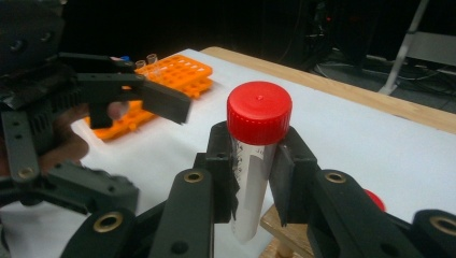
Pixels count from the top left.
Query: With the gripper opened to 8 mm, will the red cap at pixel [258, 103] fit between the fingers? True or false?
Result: false
